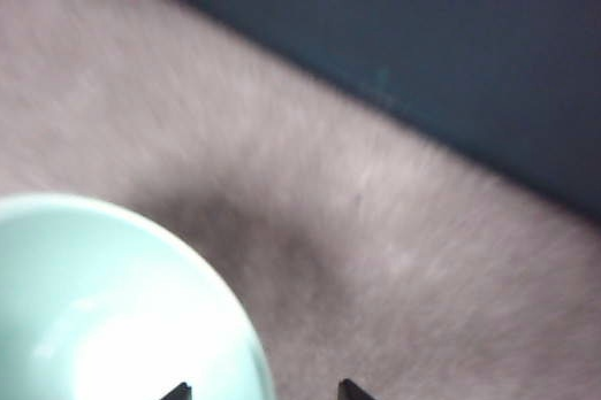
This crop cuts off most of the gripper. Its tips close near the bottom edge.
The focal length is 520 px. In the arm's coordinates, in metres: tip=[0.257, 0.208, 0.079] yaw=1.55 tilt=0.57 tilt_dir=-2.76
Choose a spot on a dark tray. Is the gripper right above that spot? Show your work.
Dark tray: pixel (461, 81)
Going straight down, the gripper lands at: (267, 398)
Gap right in the picture ≈ 0.052 m
Gap up in the picture ≈ 0.099 m
Picture right, in the arm's axes = (cos(yaw), sin(yaw)) = (cos(1.55), sin(1.55)) = (0.021, 1.000)
Picture up, in the arm's axes = (-sin(yaw), cos(yaw)) = (-1.000, 0.021)
Move = gap right × picture right + gap up × picture up = 0.052 × (0.021, 1.000) + 0.099 × (-1.000, 0.021) = (-0.098, 0.054) m
Goal = tip + move = (0.257, 0.208) + (-0.098, 0.054) = (0.159, 0.262) m
Distance to move = √((-0.098)² + 0.054²) = 0.112 m
Lined up (within 0.02 m)? 0.112 ≥ 0.02, so no
